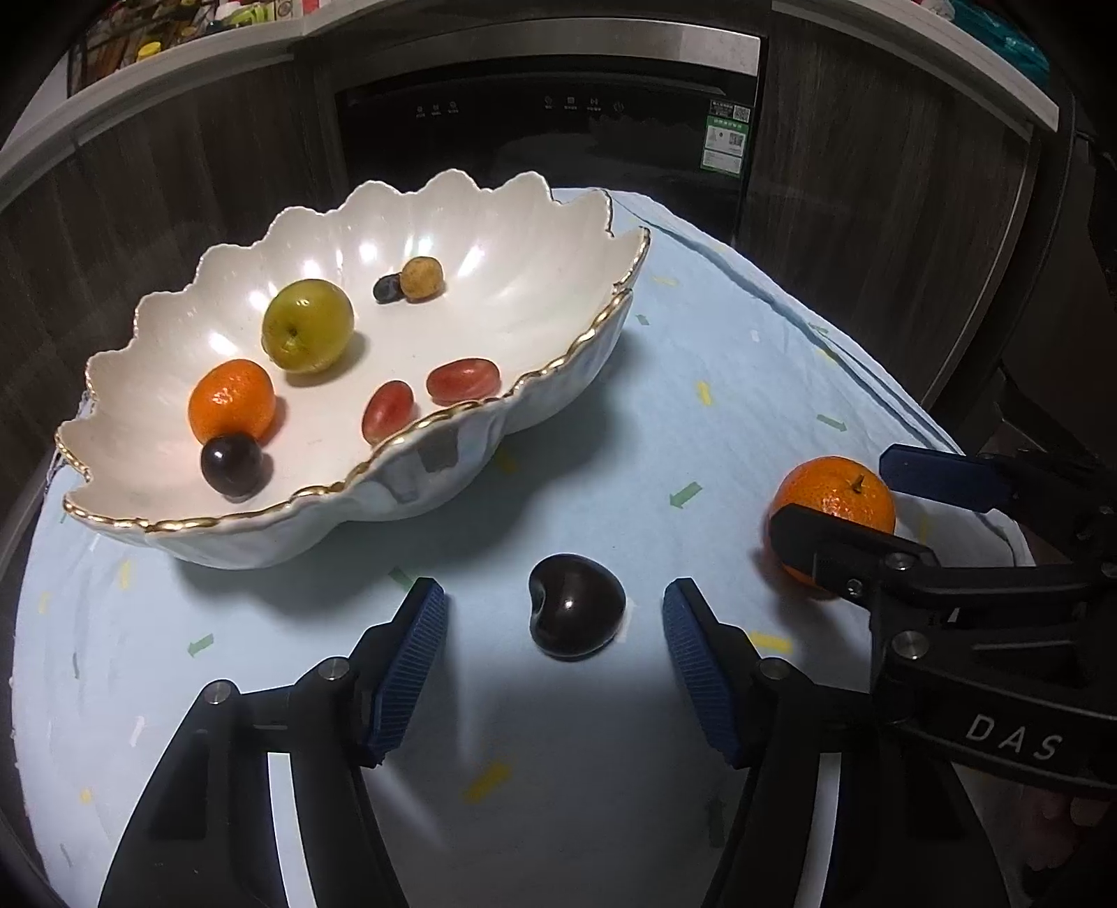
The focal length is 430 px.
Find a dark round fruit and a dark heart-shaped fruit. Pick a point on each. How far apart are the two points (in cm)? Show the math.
Dark round fruit: pixel (232, 466), depth ≈ 13.1 cm
Dark heart-shaped fruit: pixel (574, 603), depth ≈ 10.6 cm
Difference across the image ≈ 13.3 cm
Depth difference = 13.1 - 10.6 = 2.5 cm
Distance = √(difference across the image² + depth difference²) = √(13.3² + 2.5²) = 13.5 cm
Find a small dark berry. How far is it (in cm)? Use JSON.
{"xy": [385, 286], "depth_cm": 22.4}
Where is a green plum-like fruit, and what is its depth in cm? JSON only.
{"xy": [307, 332], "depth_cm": 16.4}
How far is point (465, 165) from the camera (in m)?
0.448
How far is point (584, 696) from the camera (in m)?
0.109
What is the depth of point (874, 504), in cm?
10.5
